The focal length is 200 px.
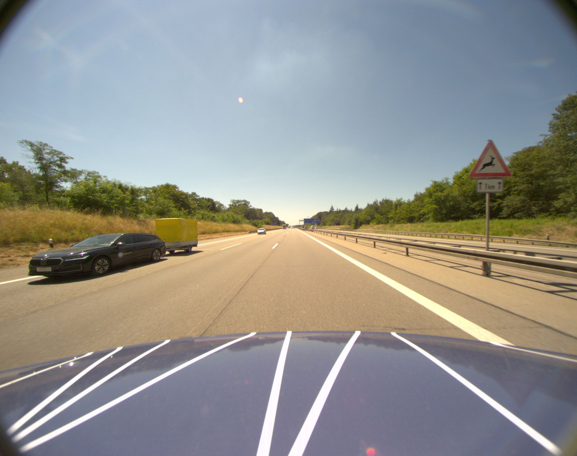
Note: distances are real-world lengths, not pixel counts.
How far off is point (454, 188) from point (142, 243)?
57672mm

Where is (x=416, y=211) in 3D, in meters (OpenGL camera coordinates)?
(40.41, 5.89, -64.57)

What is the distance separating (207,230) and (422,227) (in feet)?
142

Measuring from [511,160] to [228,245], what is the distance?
49654mm

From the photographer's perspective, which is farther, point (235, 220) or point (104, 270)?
point (235, 220)

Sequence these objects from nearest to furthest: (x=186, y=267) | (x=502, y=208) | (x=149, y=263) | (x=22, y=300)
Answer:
1. (x=22, y=300)
2. (x=186, y=267)
3. (x=149, y=263)
4. (x=502, y=208)

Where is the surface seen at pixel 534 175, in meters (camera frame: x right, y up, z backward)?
(40.18, 8.95, -33.30)

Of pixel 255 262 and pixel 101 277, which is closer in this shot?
pixel 101 277

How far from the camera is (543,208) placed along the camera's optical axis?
32989mm

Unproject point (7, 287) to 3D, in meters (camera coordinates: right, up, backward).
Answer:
(-8.93, -1.81, -6.42)

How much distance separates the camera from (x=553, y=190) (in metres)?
32.9

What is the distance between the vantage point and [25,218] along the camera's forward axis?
481 inches

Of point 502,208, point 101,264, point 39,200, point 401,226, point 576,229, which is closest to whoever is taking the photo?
point 101,264

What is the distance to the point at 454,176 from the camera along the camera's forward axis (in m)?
49.8

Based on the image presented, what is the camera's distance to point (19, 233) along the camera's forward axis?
37.5 feet

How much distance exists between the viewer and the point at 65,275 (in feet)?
21.6

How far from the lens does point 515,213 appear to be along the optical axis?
128 ft

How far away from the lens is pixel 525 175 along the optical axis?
35070 mm

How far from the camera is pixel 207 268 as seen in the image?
8.58 meters

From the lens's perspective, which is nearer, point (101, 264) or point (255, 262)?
point (101, 264)

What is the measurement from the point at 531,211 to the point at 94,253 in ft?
176

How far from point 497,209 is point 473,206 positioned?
402 cm

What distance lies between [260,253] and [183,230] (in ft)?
16.5
